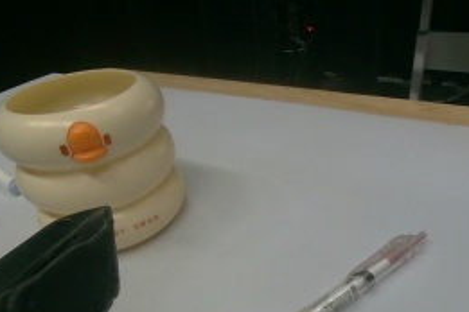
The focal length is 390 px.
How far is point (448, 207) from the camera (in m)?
0.276
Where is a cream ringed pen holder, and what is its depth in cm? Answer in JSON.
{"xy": [83, 137], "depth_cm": 21.0}
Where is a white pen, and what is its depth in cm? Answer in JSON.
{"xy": [2, 178], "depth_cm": 35.5}
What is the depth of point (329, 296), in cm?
20.9
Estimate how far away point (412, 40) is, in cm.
166.3
